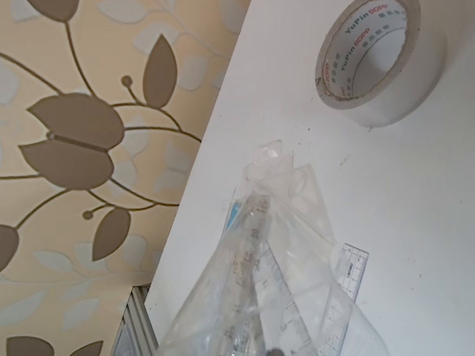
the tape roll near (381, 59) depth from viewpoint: 30 centimetres
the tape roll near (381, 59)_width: 10 centimetres
